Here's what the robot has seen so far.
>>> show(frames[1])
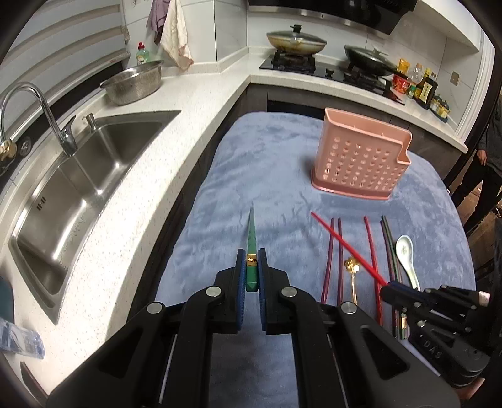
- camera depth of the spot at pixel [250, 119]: 54.0 cm
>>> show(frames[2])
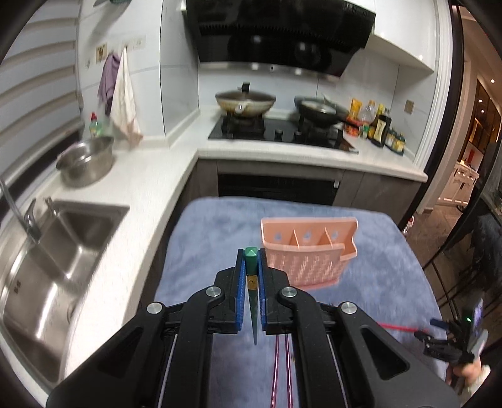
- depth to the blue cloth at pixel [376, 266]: 40.1 cm
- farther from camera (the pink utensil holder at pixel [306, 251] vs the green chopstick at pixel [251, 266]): The pink utensil holder
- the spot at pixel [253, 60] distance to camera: 91.7 cm
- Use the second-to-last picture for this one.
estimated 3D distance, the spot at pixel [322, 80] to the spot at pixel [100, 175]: 97.3 cm
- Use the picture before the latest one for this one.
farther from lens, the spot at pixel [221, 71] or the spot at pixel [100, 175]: The spot at pixel [221, 71]
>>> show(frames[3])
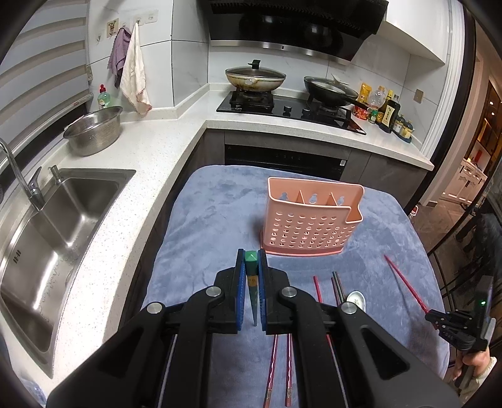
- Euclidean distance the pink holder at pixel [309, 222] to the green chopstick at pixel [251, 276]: 22.4 cm
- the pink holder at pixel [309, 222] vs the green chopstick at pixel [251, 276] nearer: The green chopstick
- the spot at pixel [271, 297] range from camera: 7.7 cm
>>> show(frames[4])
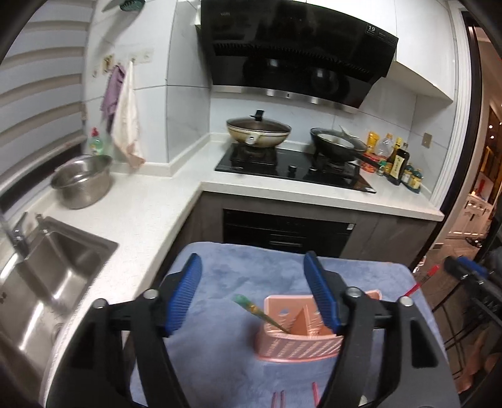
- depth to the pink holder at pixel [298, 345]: 20.8 cm
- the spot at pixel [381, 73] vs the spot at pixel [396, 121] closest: The spot at pixel [381, 73]
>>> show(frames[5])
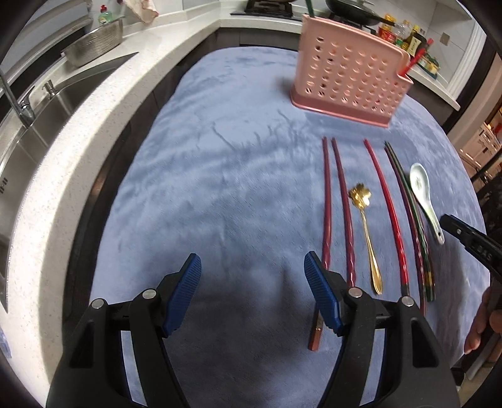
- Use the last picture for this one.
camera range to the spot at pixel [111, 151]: 20.6 cm
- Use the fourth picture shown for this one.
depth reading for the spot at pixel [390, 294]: 37.3 cm
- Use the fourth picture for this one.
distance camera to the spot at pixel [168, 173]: 69.8 cm
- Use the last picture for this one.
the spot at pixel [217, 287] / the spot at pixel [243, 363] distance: 7.2 cm
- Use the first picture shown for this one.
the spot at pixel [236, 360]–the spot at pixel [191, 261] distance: 16.1 cm
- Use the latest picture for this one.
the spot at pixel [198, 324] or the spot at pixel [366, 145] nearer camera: The spot at pixel [198, 324]
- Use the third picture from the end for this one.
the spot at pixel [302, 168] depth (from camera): 90.9 cm
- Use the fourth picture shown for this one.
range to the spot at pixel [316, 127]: 111.1 cm
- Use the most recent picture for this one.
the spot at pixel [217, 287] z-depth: 14.7 cm
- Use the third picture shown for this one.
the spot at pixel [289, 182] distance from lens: 33.1 cm
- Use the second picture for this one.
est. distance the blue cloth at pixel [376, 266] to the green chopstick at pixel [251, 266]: 45.0 cm
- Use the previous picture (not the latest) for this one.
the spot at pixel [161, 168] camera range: 68.7 cm
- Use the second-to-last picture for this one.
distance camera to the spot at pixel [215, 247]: 50.5 cm
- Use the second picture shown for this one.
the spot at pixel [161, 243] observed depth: 48.4 cm
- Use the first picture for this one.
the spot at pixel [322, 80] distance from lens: 67.4 cm
